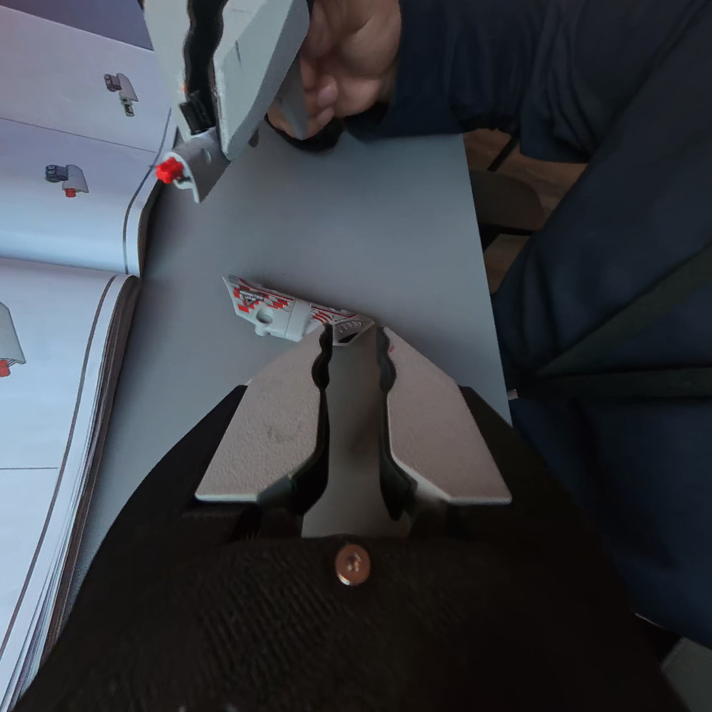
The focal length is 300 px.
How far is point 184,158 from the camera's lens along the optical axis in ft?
0.30

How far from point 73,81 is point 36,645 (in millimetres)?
287

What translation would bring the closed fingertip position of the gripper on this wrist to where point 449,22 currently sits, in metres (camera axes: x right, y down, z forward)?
(0.073, -0.243, 0.079)

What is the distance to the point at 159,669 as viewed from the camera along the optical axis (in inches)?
1.56

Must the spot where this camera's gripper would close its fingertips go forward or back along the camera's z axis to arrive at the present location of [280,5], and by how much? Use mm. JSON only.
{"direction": "back", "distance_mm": 51}

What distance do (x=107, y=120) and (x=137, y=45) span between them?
84mm

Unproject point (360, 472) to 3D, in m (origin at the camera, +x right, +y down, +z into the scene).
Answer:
(0.002, 0.060, 0.152)

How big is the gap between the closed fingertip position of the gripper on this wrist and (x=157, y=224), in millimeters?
127

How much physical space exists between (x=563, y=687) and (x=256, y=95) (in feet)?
0.53

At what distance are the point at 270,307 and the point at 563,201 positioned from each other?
0.859 feet

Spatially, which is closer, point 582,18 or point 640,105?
point 640,105

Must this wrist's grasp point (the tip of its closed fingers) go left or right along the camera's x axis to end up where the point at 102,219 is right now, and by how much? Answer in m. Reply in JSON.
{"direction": "left", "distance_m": 0.122}

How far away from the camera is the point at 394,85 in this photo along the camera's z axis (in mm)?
234

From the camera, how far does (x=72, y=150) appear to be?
163 millimetres

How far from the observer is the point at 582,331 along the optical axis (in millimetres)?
218

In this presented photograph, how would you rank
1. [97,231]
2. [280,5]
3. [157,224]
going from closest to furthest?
[280,5] → [97,231] → [157,224]

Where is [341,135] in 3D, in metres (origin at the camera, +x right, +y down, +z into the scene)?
(-0.012, -0.183, 0.247)

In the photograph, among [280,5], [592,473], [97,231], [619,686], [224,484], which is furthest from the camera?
[592,473]

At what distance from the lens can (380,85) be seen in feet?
0.71

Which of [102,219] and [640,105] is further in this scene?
[640,105]

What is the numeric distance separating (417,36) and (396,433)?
0.992 feet

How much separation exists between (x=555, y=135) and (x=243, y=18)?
310mm

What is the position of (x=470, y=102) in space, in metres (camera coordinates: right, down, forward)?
(0.104, -0.230, 0.271)

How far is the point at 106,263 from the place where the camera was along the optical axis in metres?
0.15

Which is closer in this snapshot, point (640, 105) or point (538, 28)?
point (640, 105)

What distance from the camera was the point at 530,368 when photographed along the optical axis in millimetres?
252

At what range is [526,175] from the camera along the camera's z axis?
64.18 inches
